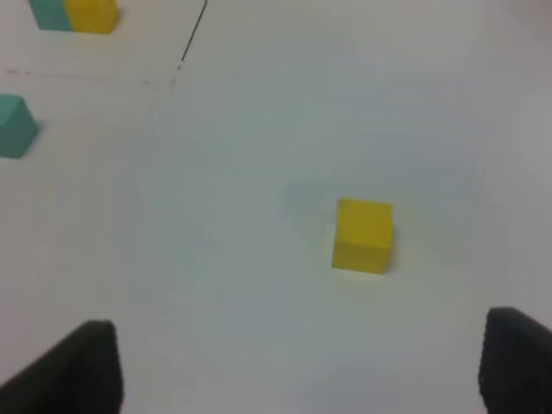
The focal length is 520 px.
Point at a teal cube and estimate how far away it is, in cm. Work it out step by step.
Position in the image: (18, 124)
Opposite edges: (19, 97), (19, 158)
Apparent size = 158 - 97 = 61 px
Physical size ≈ 5.3 cm
Distance = focal length · physical size / apparent size = 520 · 5.3 / 61 = 45.2 cm
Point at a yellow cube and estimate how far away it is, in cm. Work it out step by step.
Position in the image: (363, 241)
Opposite edges: (359, 270), (367, 201)
Apparent size = √((367 - 359)² + (270 - 201)²) = 69 px
Physical size ≈ 5.3 cm
Distance = focal length · physical size / apparent size = 520 · 5.3 / 69 = 39.9 cm
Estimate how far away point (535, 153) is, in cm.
48.0
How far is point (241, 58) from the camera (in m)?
0.563
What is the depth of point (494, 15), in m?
0.621
